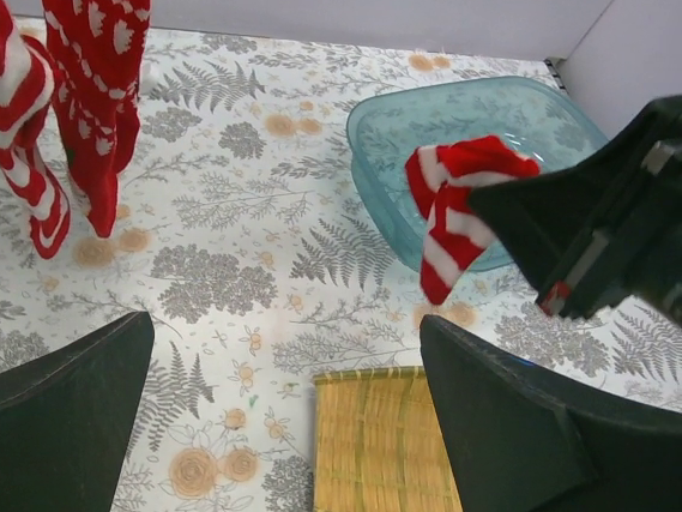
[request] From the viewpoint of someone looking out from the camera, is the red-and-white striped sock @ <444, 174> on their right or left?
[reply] right
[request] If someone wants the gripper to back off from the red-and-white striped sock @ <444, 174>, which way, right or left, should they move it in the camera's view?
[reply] left
